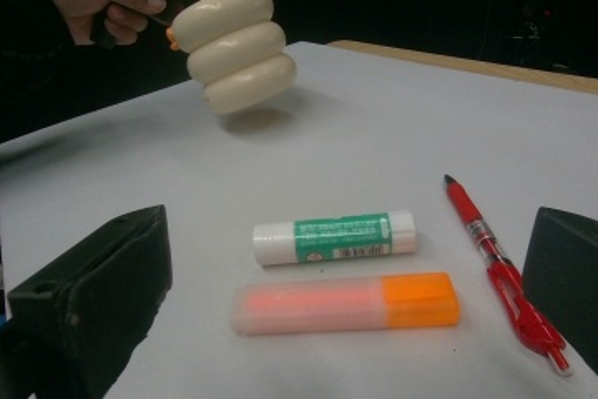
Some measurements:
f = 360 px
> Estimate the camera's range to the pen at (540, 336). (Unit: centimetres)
16.0 centimetres
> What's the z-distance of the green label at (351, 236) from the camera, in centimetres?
21.0 centimetres
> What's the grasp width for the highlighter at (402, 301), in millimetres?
25 millimetres
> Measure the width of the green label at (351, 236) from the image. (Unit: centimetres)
2.4 centimetres
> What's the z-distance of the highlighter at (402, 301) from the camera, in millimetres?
176 millimetres
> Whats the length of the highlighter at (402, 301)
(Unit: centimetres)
11.2 centimetres
